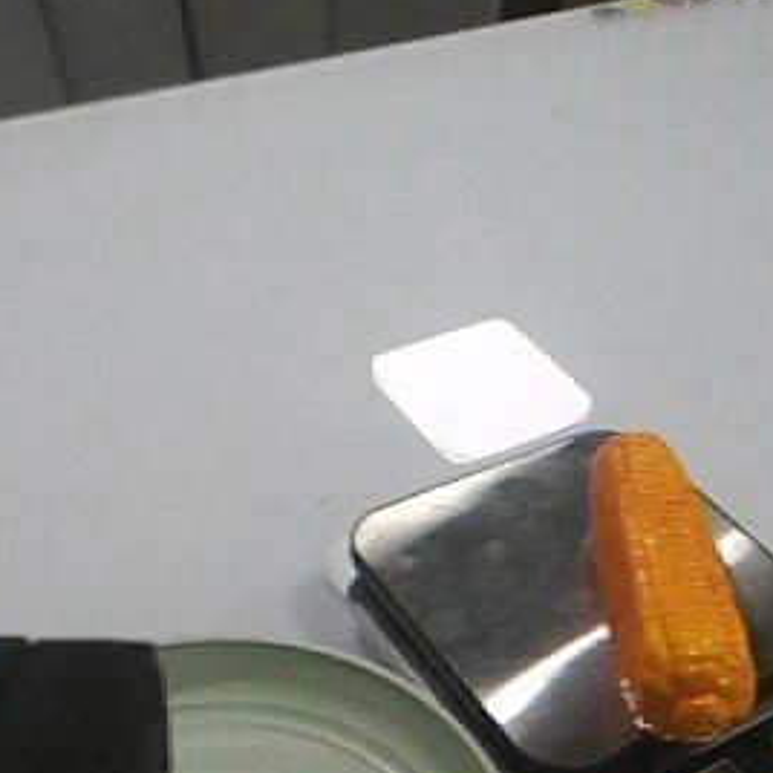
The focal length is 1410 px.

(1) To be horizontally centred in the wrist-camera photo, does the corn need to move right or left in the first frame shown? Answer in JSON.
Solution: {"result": "left"}
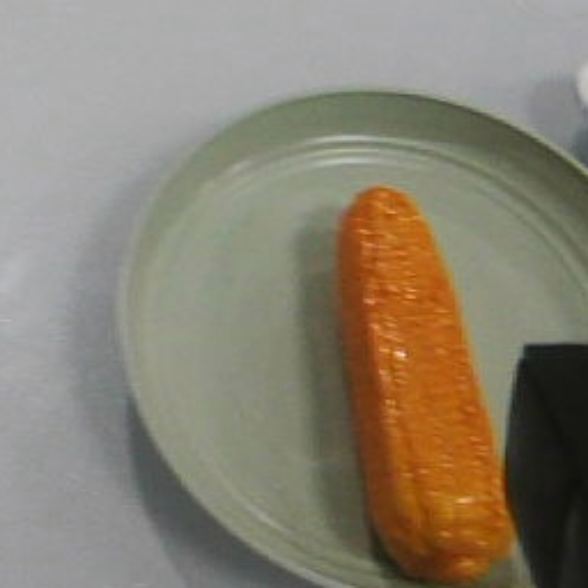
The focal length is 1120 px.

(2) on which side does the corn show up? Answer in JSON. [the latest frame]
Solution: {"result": "right"}
